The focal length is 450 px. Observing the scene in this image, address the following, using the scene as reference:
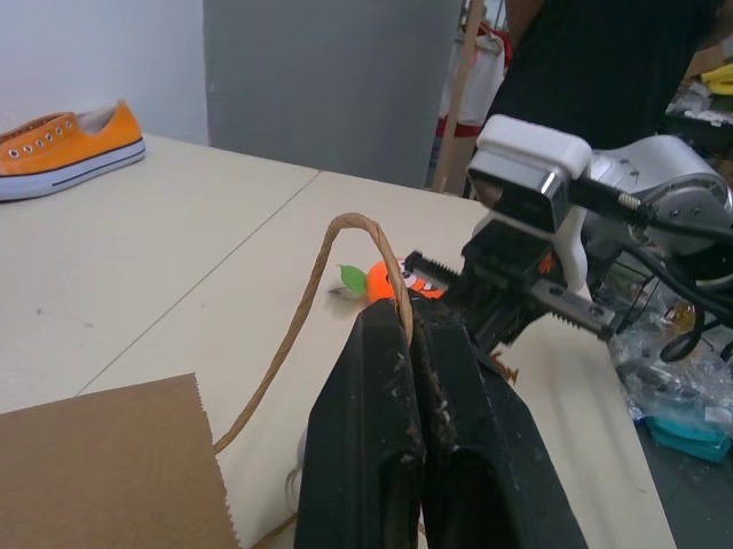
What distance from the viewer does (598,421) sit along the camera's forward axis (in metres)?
0.343

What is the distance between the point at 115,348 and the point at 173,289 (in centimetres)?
8.3

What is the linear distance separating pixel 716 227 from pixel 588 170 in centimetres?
15.0

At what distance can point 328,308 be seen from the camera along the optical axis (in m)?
0.414

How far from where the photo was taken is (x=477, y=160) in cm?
17.8

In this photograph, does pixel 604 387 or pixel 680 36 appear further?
pixel 680 36

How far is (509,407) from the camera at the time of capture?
65 millimetres

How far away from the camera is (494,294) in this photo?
0.217 meters

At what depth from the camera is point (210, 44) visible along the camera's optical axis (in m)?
0.941

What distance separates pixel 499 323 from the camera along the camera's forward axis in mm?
216

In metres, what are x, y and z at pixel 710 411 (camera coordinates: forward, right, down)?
(1.176, 0.889, 0.346)

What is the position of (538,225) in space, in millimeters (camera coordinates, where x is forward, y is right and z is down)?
(193, 72, -22)

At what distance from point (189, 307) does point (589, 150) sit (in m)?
0.336

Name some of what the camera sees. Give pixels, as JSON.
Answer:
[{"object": "handle", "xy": [306, 304]}]

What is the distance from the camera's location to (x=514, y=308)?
0.708 ft

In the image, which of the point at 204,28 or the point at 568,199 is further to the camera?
the point at 204,28

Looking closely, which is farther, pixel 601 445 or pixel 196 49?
pixel 196 49

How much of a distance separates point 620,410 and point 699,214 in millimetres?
169
